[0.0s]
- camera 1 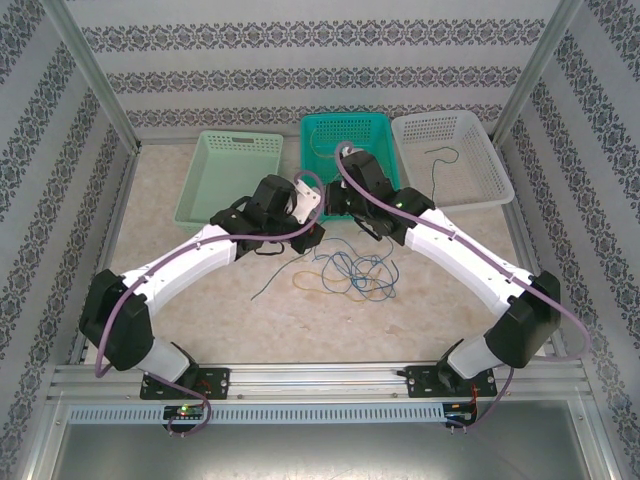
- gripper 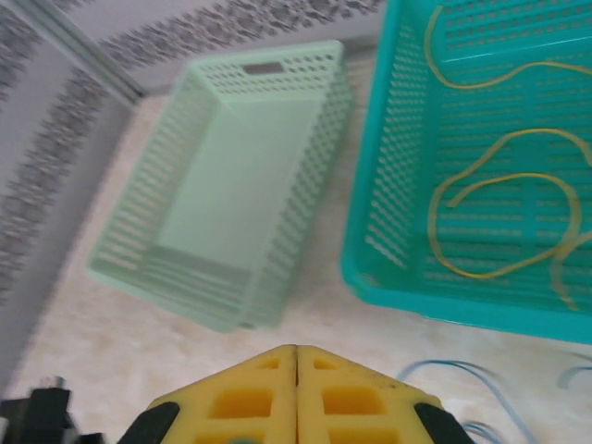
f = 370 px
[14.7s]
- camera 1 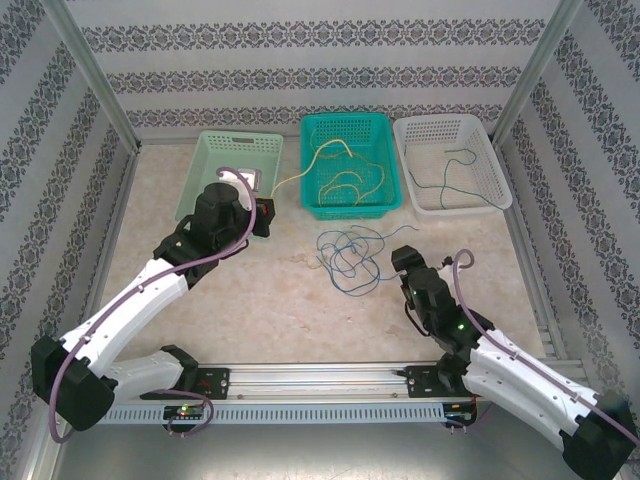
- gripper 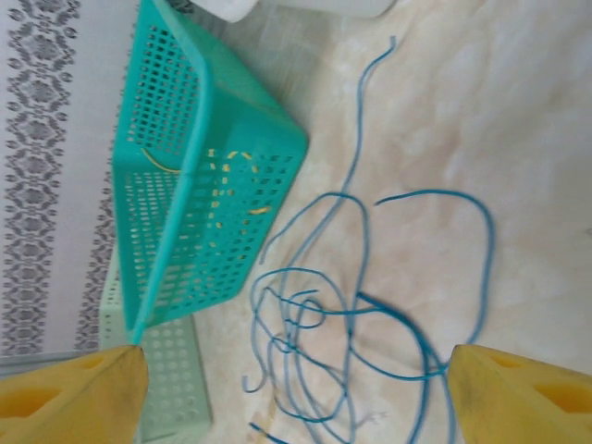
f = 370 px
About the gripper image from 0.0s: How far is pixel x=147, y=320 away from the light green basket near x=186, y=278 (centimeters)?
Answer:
7.7
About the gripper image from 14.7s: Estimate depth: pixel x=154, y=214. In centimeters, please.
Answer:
46.8
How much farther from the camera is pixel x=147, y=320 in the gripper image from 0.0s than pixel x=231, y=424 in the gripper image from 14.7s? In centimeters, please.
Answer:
10.4
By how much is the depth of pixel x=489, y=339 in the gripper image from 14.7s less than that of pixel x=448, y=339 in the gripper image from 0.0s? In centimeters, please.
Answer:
15.1
